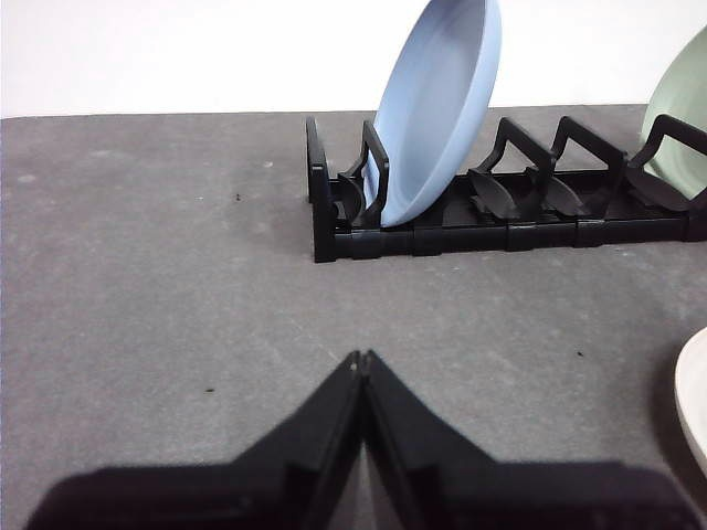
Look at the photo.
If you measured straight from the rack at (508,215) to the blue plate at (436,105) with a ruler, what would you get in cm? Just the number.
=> 10.8
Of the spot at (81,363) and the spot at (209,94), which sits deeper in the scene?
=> spot at (209,94)
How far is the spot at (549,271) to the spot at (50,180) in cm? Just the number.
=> 47.1
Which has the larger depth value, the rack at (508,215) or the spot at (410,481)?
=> rack at (508,215)
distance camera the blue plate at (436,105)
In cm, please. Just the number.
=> 41.3
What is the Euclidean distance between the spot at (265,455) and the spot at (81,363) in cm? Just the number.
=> 25.6
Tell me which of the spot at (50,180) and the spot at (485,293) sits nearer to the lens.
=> spot at (485,293)
